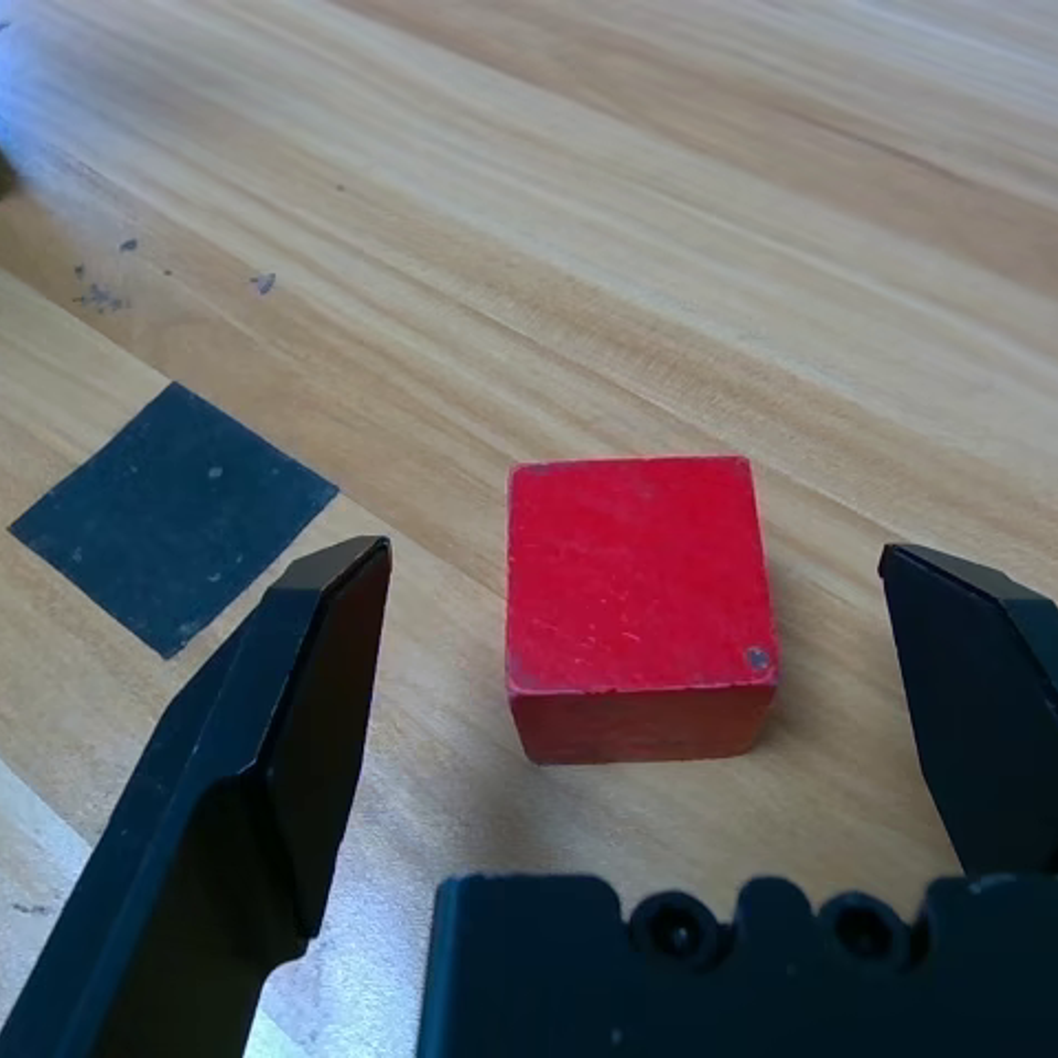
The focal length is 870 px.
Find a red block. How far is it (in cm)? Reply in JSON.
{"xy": [640, 578], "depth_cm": 12.9}
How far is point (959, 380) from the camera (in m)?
0.191
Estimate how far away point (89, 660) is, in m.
0.170
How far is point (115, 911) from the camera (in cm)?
6.5
